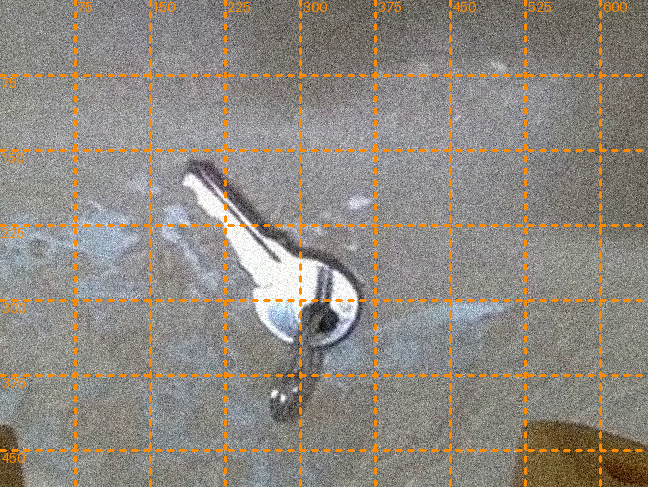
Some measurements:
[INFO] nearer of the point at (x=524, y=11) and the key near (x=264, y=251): the point at (x=524, y=11)
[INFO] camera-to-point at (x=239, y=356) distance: 14.0 centimeters
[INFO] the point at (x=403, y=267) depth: 12.3 centimeters
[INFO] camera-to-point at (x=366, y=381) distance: 13.7 centimeters
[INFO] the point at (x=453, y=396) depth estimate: 13.5 centimeters
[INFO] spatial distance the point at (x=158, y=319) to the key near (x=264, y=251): 2.2 centimeters
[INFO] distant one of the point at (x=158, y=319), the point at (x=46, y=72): the point at (x=158, y=319)
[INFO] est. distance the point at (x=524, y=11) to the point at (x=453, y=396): 5.7 centimeters
